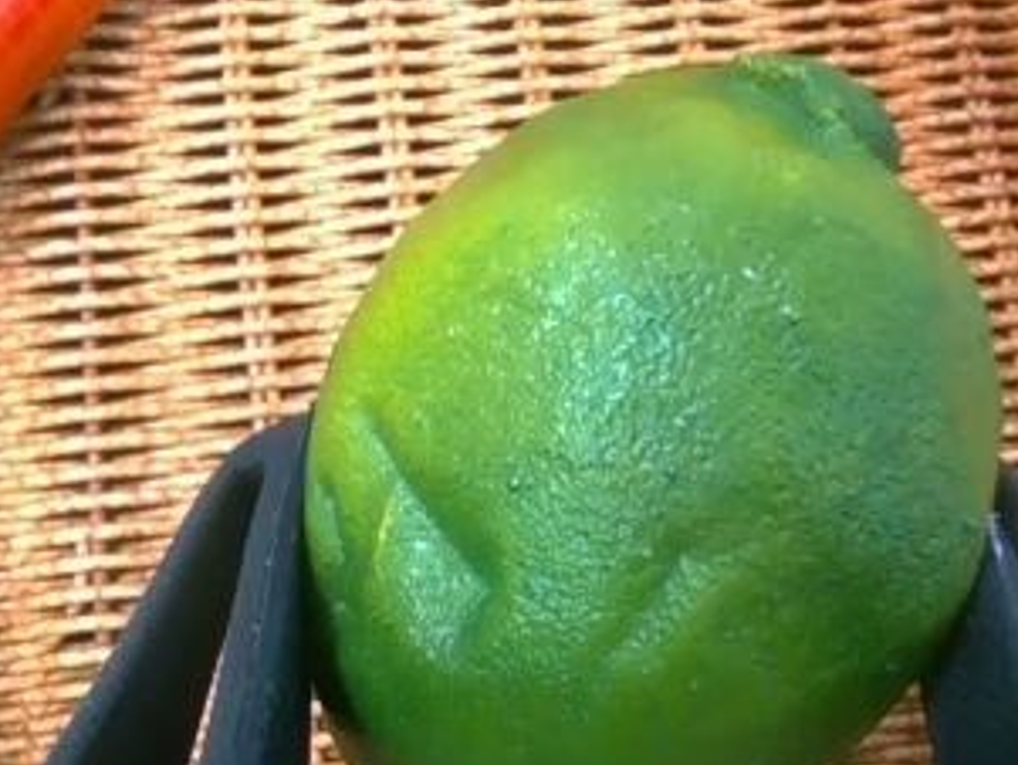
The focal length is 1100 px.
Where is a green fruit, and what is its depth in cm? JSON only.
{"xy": [657, 431], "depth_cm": 8.8}
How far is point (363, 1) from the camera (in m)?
0.211
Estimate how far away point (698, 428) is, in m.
0.088
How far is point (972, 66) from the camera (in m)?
0.215
